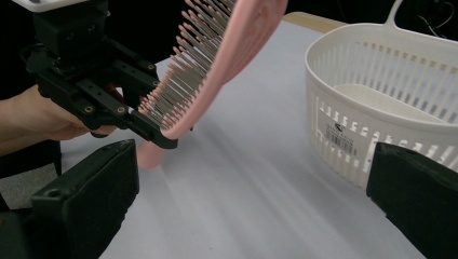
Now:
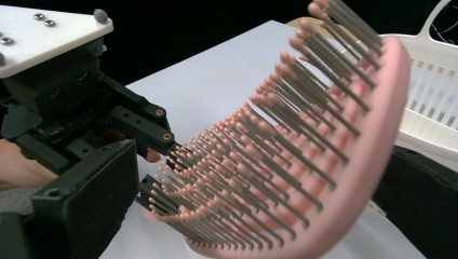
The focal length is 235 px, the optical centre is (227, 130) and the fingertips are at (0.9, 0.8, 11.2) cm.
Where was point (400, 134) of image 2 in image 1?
[354, 105]
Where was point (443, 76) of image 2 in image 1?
[407, 60]
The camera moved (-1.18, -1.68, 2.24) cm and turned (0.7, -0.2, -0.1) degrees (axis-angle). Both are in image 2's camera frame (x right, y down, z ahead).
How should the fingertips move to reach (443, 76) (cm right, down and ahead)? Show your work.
In image 1: (407, 60)
Lens distortion: small
With the camera's turn undone = (407, 60) rotated by (-0.7, 0.2, 0.1) degrees = (408, 63)
Shift in x = 408 - 443 = -35 px
Pixels from centre = 408 - 227 = 181 px
Depth = (focal length * move right - pixels from centre * move ahead) / shift = (235 * (-1.18) - 181 * 2.24) / (-35) = (-277.3 - 405.44) / (-35) = -682.74 / (-35) = 19.5 cm
Right of the camera = (x - centre x) * depth / focal length = (443 - 227) * 19.5 / 235 = 17.9 cm
Down from the camera = (y - centre y) * depth / focal length = (76 - 130) * 19.5 / 235 = -4.5 cm
Offset = (right, down, depth) - fingertips = (17.9, -4.5, 19.5) - (0.9, 0.8, 11.2) = (17.0, -5.3, 8.3) cm
If I closed now, would that point be between the fingertips? no
